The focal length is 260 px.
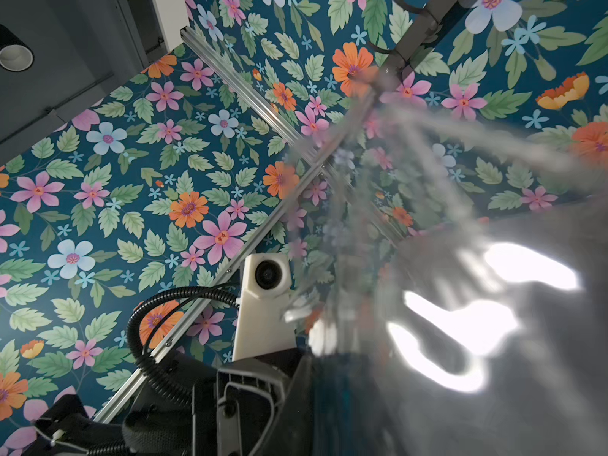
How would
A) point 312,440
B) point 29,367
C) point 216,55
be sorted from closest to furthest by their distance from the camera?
point 312,440
point 29,367
point 216,55

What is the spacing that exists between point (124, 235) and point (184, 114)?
14.30 inches

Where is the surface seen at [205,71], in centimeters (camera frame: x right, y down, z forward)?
(-30.6, -46.4, 82.3)

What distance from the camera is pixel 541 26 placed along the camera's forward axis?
300 mm

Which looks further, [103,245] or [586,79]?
[103,245]

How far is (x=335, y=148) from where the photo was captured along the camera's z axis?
2.284ft

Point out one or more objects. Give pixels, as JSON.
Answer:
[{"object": "bag", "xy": [382, 236]}]

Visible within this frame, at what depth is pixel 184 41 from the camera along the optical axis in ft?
2.673

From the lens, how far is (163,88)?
779mm

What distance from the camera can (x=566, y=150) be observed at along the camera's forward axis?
1.218ft

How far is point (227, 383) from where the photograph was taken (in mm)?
156

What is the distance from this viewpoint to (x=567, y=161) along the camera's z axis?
0.381 meters

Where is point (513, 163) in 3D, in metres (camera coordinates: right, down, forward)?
(0.389, -0.111, 0.440)

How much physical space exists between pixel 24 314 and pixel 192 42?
787mm

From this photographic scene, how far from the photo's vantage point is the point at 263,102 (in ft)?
2.716

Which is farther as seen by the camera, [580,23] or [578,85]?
[578,85]

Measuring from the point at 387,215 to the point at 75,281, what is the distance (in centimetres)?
76.0

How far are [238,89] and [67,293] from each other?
675 mm
